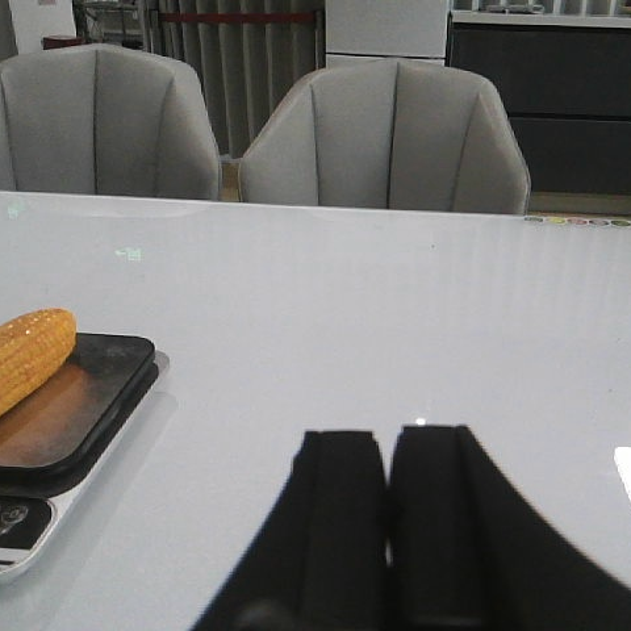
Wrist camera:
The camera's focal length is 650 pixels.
Seen through the back of a slide of this image, which side holds the corn at pixel column 3, row 364, left or right? right
If arms enter from the left and right edges of the photo and the nearer arm always does the grasp, should the left arm take the corn at pixel column 3, row 364? yes
